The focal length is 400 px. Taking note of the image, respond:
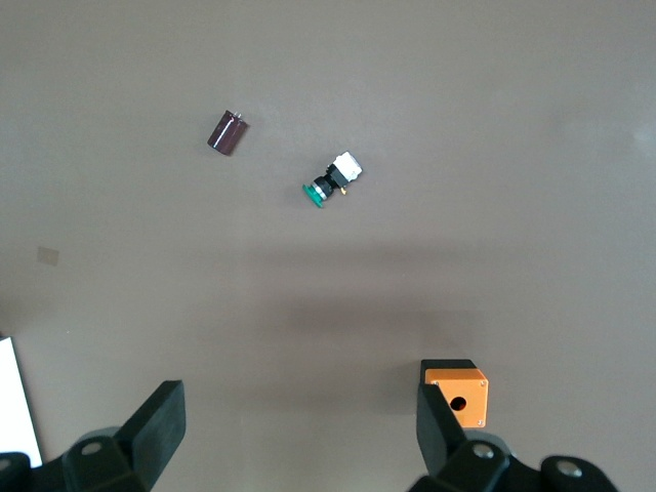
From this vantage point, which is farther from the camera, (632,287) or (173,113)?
(632,287)

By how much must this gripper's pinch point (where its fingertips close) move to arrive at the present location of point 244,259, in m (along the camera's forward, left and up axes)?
(0.400, 0.111, 0.042)

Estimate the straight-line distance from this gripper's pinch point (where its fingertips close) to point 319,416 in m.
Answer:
0.482

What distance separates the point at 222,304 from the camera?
57.5 centimetres

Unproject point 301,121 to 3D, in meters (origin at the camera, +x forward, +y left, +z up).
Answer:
(0.532, 0.039, 0.169)

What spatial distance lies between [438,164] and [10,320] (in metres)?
0.659

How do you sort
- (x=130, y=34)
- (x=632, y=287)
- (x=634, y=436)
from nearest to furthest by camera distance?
(x=130, y=34) < (x=632, y=287) < (x=634, y=436)

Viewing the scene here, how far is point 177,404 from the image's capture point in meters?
0.145

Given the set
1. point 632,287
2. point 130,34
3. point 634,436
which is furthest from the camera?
point 634,436

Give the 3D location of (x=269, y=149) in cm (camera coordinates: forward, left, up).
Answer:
(53.8, 8.4, 13.4)

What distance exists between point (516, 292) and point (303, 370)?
1.083 ft

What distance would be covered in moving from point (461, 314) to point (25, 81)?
68.0 cm

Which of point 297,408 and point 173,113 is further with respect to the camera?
point 297,408

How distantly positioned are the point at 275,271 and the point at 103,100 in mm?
326

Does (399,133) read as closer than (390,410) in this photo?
Yes

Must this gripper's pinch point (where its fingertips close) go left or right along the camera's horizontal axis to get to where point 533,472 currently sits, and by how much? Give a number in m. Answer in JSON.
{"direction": "right", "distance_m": 0.064}

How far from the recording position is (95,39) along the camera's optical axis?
0.516 m

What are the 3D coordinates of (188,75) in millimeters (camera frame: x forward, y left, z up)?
(523, 189, 229)

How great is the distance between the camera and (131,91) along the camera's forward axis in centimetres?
52.6

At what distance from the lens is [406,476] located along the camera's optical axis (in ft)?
2.030

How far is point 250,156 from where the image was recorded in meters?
0.540

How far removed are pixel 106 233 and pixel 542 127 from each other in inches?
24.48

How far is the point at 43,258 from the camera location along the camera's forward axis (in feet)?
1.854

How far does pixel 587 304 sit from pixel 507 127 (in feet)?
0.929

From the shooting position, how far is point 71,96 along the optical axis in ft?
1.733

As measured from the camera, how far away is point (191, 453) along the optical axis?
0.615m

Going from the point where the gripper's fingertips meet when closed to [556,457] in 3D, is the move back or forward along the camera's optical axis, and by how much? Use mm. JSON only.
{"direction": "back", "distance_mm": 64}
